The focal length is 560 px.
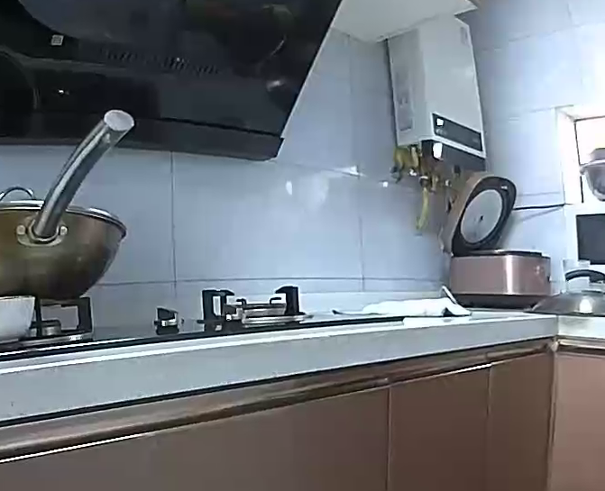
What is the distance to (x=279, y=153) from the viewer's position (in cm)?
141.3

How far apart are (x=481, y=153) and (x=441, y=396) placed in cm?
117.5

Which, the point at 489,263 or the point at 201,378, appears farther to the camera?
the point at 489,263

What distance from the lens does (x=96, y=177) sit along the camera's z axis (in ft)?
3.574

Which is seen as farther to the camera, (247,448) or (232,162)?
(232,162)

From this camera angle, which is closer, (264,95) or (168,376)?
(168,376)

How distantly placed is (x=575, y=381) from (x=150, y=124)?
1059 mm

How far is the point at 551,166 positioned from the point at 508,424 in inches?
42.54

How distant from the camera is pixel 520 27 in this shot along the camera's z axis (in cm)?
183.1

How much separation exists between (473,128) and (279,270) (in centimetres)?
88.5

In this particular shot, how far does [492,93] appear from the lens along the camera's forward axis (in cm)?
191.1

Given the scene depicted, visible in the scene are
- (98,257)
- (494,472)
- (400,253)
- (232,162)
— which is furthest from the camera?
(400,253)

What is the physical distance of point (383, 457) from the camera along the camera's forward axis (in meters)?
0.738

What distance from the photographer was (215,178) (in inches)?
50.52

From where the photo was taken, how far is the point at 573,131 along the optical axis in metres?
1.762

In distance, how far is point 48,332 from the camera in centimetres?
72.4

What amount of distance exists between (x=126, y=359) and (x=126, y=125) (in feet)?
0.718

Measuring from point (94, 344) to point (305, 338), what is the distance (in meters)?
0.246

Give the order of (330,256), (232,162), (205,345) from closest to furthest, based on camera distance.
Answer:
(205,345)
(232,162)
(330,256)

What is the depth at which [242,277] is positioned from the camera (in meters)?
1.301

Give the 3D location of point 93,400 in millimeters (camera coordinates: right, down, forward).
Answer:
(-195, 137, 472)

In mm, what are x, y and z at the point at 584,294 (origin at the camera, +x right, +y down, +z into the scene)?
(677, 81, 1211)

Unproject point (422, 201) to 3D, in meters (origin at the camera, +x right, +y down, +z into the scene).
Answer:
(0.383, -0.153, 1.764)
